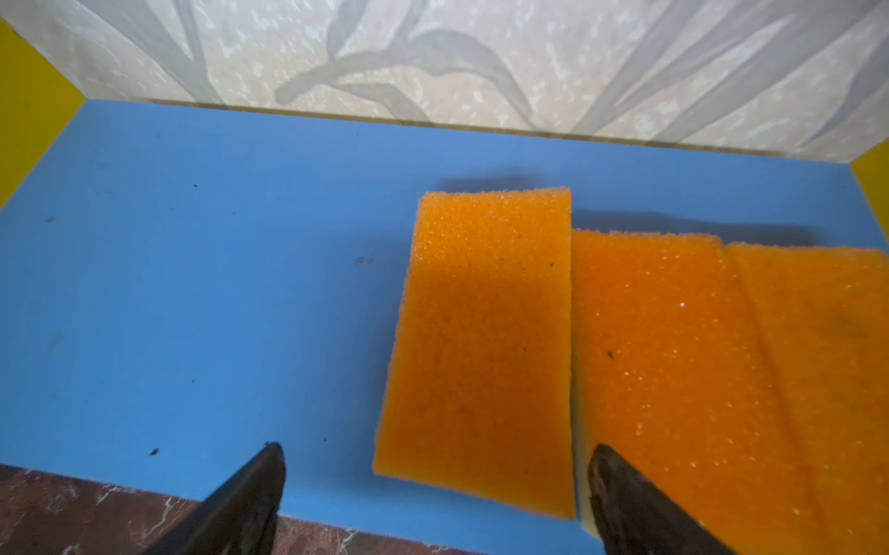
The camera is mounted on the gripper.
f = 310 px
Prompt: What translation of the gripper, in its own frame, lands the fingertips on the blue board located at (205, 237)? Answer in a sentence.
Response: The TCP reaches the blue board located at (205, 237) after a tool-frame translation of 12.8 cm left, 3.0 cm up and 10.1 cm forward.

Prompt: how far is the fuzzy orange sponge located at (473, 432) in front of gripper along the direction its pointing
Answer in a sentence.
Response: In the pointing direction, the distance still to close between the jaws and the fuzzy orange sponge located at (473, 432) is 1.5 cm.

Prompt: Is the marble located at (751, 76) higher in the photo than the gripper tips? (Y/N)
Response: Y.

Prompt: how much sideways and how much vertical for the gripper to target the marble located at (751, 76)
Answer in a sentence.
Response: In the plane normal to the approach direction, the tool must move to align with the marble located at (751, 76) by 19.1 cm right and 10.6 cm up.

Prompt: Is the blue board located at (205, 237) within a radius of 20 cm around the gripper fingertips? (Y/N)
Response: Y

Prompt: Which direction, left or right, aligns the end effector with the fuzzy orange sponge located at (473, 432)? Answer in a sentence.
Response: For alignment with the fuzzy orange sponge located at (473, 432), the direction of travel is right.

